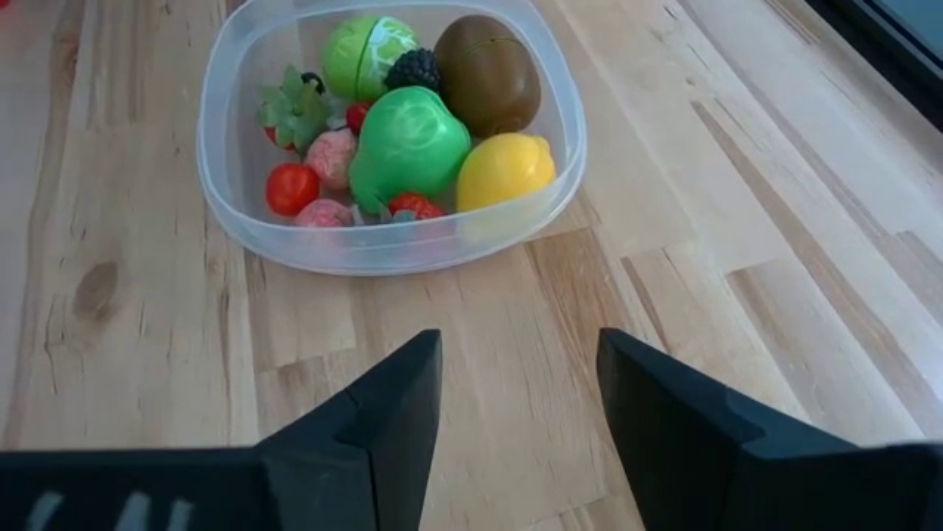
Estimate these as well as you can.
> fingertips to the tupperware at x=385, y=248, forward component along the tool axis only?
9.7 centimetres
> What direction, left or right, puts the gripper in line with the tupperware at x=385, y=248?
left
